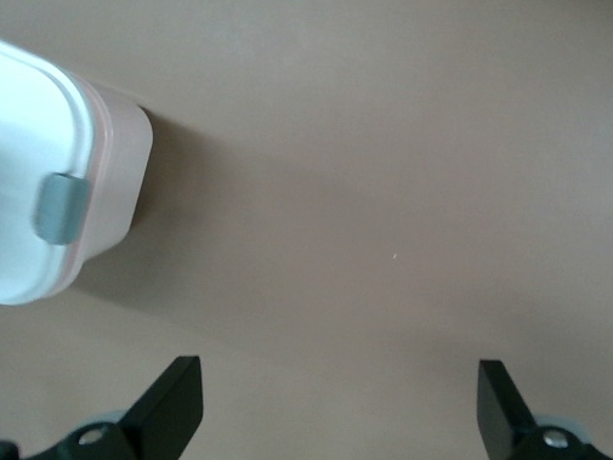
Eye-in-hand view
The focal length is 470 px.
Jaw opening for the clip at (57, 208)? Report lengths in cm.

4.7 centimeters.

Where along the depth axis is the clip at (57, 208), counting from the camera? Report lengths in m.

0.449 meters.

